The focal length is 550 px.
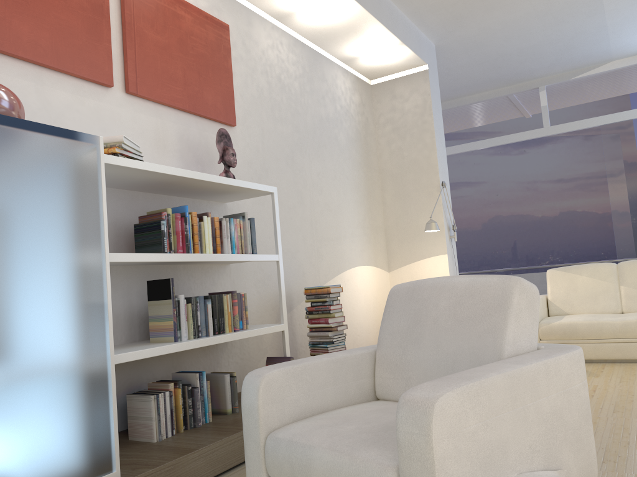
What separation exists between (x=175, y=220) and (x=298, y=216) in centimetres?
192

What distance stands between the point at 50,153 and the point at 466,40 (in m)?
5.56

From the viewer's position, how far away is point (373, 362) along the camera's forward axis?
232cm

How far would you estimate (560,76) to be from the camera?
7.88m

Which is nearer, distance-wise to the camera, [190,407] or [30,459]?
[30,459]

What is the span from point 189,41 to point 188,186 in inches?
46.3

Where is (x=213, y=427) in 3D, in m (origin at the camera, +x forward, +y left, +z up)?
(2.92, 0.55, -1.00)

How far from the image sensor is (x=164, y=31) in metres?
3.61

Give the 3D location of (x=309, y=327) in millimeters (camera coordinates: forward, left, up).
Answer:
(4353, 71, -704)

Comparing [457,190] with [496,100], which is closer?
[496,100]

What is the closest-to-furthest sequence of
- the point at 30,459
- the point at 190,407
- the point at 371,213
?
1. the point at 30,459
2. the point at 190,407
3. the point at 371,213

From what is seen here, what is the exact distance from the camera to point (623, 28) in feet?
21.3

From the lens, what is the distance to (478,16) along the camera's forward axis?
5893 millimetres

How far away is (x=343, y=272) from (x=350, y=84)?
6.98 ft

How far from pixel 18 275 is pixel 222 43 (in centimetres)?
272

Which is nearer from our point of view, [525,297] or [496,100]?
[525,297]

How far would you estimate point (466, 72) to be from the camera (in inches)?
296

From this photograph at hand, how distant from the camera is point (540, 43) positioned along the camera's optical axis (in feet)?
22.1

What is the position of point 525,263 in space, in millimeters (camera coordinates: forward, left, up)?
(13027, -4899, -595)

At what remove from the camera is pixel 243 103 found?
4325 millimetres

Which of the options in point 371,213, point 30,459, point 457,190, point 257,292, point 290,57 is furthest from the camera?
point 457,190

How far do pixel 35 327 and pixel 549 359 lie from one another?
5.75ft

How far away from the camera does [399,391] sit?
7.10ft
